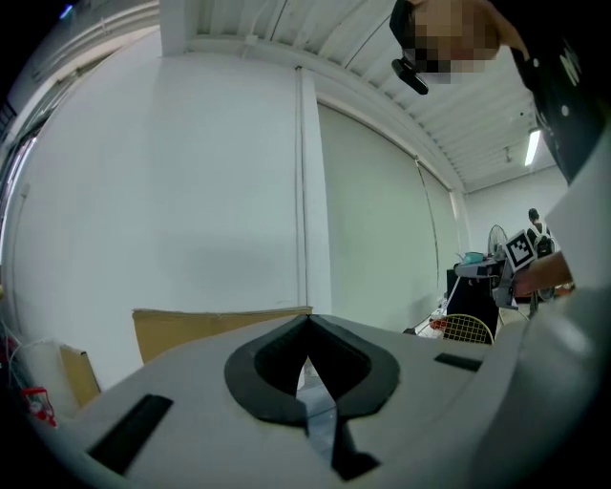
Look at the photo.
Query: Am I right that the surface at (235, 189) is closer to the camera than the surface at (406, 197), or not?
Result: yes
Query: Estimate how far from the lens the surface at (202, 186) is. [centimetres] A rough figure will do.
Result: Looks like 42 centimetres.
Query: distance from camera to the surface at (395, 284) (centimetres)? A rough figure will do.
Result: The surface at (395, 284) sits about 99 centimetres away.
